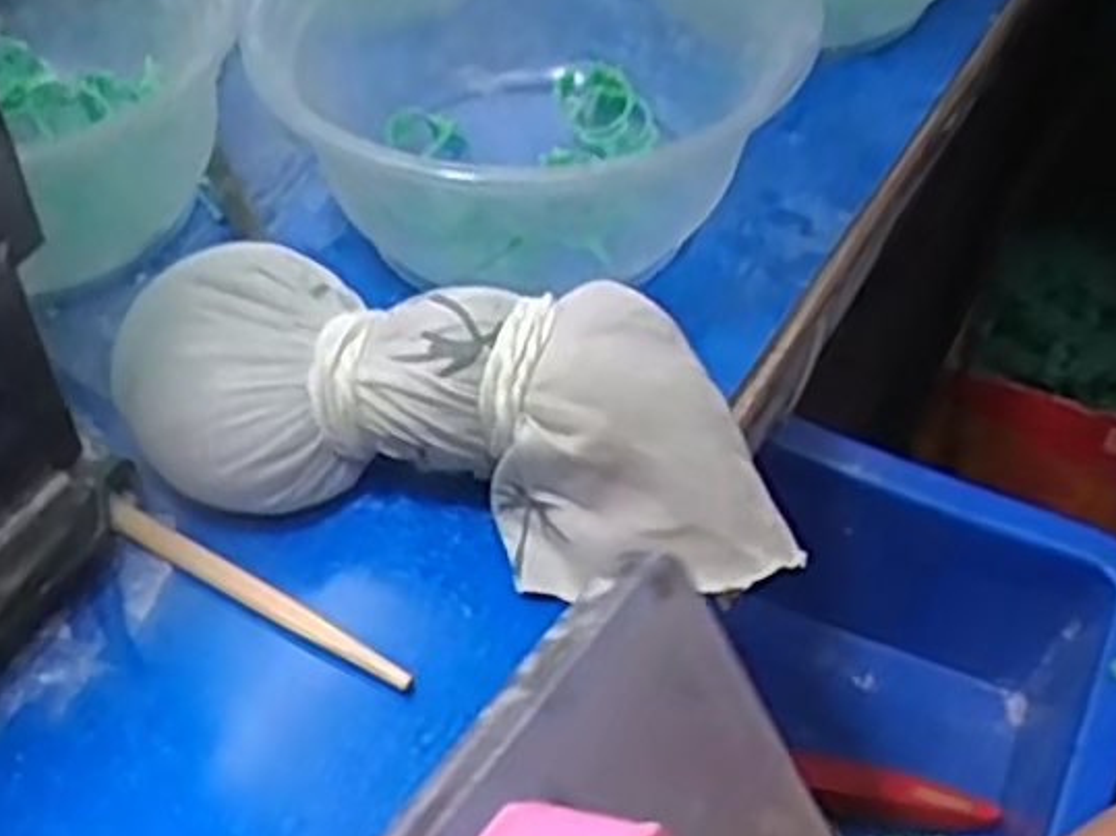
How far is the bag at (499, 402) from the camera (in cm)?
29.4
